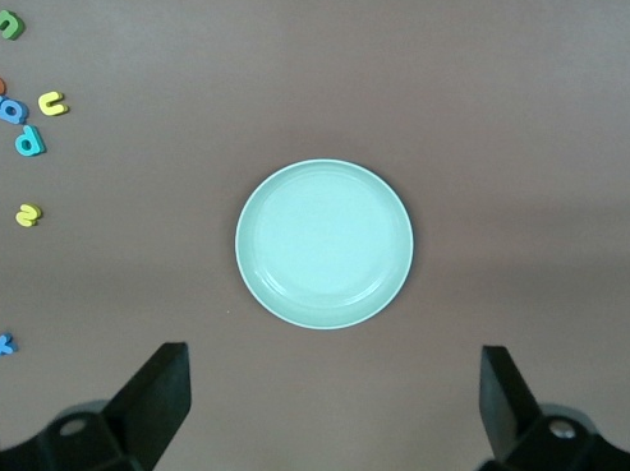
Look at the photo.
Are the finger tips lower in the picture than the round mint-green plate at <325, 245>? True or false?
True.
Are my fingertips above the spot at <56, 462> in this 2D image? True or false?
True.
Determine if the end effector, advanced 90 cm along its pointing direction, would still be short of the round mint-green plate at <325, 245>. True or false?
False.
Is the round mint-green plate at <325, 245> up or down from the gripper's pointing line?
Move down.
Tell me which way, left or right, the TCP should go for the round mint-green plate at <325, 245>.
My answer: left.
